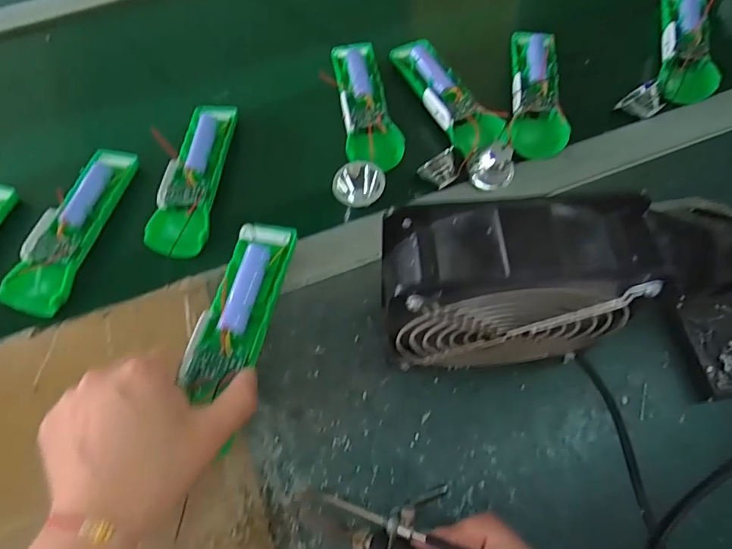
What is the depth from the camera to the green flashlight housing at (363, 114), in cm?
47.5
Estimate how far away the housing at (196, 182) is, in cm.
44.4
